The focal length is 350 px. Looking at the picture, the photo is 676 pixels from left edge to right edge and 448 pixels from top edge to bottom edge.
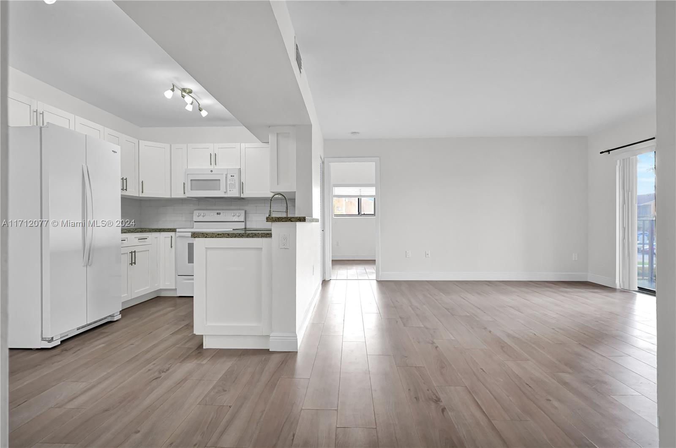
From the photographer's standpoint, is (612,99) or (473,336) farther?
(612,99)

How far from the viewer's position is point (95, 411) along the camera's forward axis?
1835 mm

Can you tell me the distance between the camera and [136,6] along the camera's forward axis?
1657 mm

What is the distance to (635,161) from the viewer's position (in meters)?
4.98

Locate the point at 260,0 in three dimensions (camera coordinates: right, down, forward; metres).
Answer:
(-0.36, -1.04, 1.63)

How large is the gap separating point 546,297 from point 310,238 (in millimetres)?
3296

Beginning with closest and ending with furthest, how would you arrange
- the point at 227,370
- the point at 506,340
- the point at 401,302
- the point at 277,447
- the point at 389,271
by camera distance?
the point at 277,447 < the point at 227,370 < the point at 506,340 < the point at 401,302 < the point at 389,271

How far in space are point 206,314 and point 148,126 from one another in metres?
3.77

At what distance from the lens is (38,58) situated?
3.12 meters

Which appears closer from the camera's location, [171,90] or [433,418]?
[433,418]

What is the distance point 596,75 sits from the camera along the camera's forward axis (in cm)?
347

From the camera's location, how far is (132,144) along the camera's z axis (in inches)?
184

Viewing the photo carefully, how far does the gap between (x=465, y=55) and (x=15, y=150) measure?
376 cm

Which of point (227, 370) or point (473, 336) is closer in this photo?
point (227, 370)

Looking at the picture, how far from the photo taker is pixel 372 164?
9.47 meters

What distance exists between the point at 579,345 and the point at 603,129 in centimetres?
426

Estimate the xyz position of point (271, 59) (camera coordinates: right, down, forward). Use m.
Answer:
(-0.43, -1.05, 2.25)

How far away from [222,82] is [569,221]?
5.89m

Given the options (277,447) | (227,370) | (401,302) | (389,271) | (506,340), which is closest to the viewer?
(277,447)

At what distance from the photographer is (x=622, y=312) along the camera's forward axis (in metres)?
3.83

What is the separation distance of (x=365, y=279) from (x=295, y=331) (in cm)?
361

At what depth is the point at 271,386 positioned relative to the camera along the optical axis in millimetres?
2117

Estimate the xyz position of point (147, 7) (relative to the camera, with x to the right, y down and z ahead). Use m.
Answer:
(-0.90, -1.03, 1.67)
